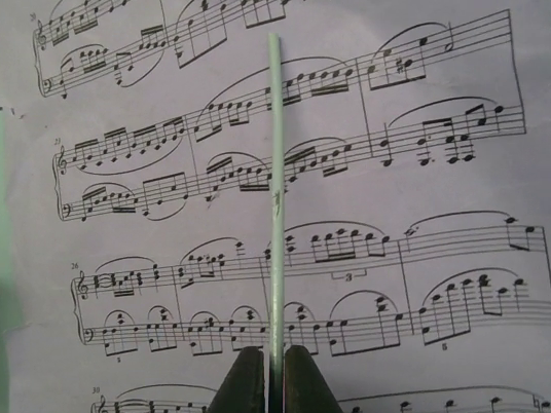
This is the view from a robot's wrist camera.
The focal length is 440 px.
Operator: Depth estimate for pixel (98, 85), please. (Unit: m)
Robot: around 0.155 m
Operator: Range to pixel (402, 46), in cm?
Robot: around 12.0 cm
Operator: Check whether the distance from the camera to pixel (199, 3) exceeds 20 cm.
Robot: no
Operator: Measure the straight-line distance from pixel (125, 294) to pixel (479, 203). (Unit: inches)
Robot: around 4.6 in
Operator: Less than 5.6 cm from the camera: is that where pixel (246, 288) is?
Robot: no
